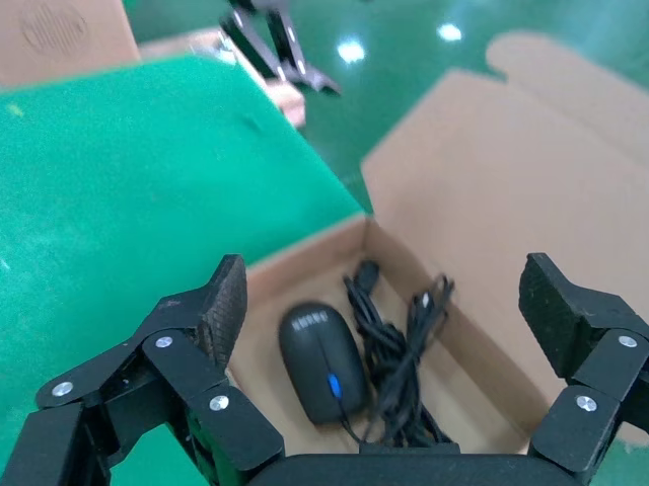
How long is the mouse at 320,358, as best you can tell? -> Somewhere around 9.8 cm.
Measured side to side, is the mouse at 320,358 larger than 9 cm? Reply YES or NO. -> NO
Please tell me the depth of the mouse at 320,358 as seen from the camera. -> I'd say 34.8 cm.
